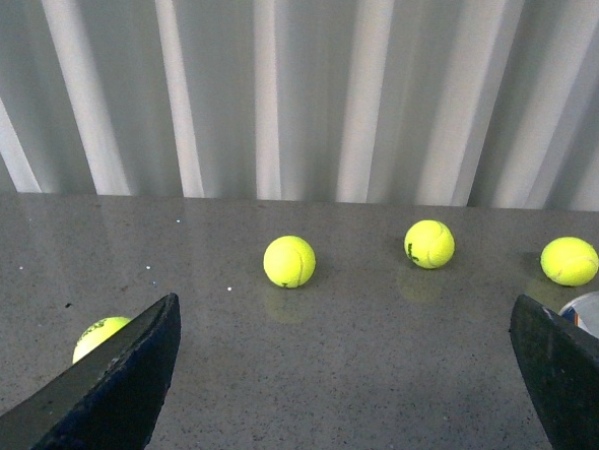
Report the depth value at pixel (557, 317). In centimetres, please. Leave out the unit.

8.8

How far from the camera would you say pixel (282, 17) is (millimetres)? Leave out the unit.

577

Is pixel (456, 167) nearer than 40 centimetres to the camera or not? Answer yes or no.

No.

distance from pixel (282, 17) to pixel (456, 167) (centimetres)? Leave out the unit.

37.3

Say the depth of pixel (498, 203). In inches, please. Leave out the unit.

29.5

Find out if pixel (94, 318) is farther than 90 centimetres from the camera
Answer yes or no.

No.

